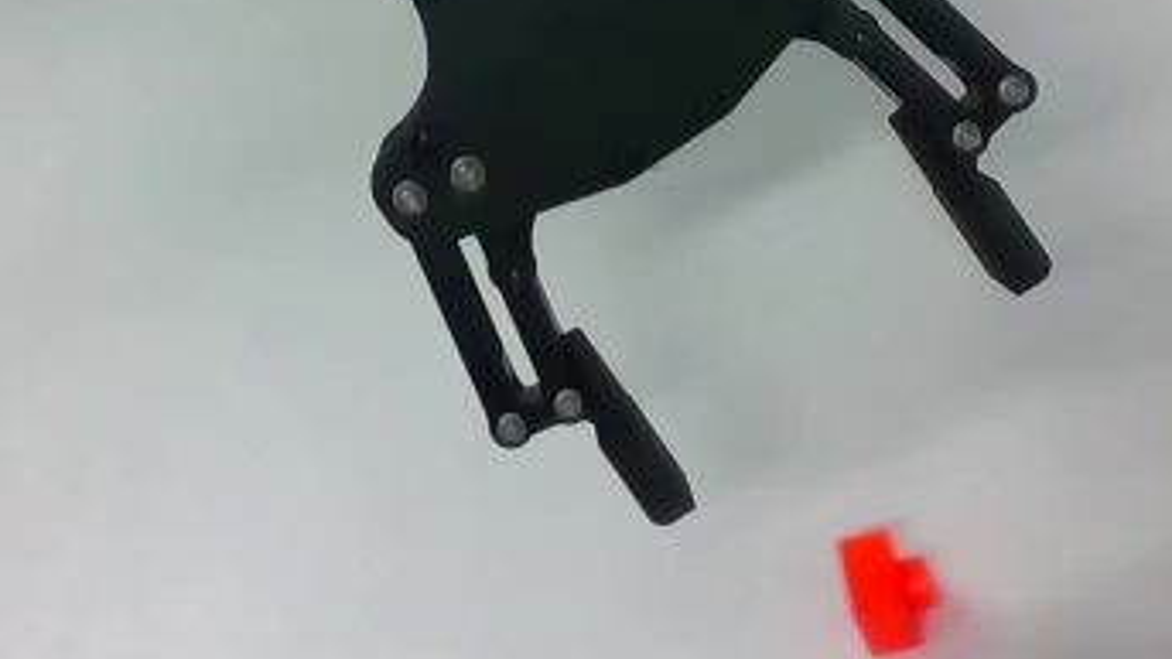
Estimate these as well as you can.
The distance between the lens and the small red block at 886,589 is 36 centimetres.
